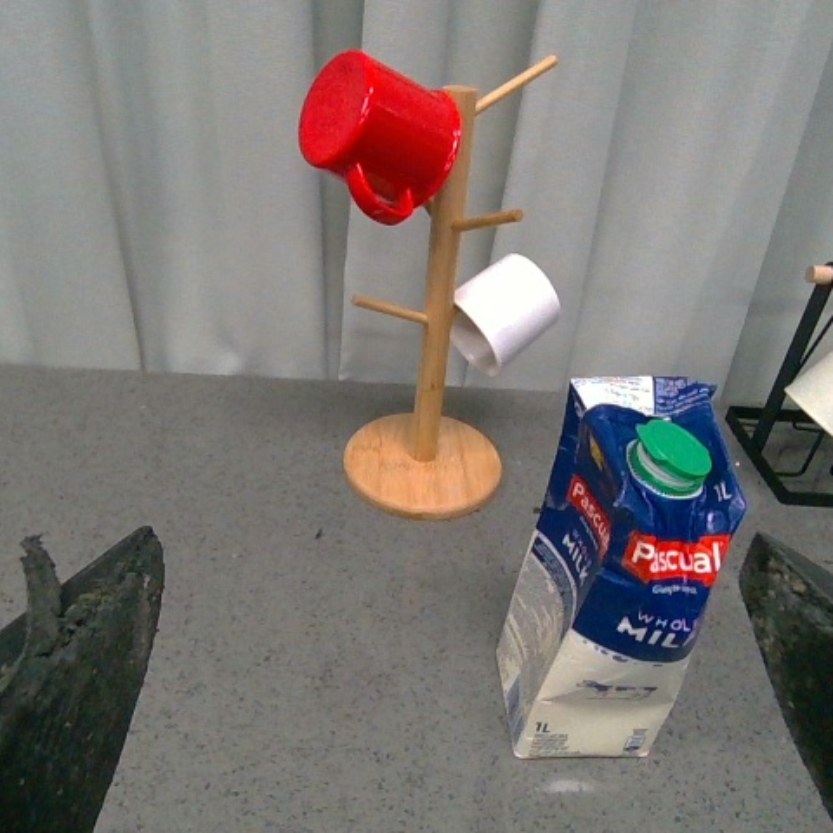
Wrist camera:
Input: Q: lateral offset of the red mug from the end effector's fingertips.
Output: Maybe 0.7 cm left.
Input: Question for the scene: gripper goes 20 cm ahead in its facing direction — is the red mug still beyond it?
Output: Yep.
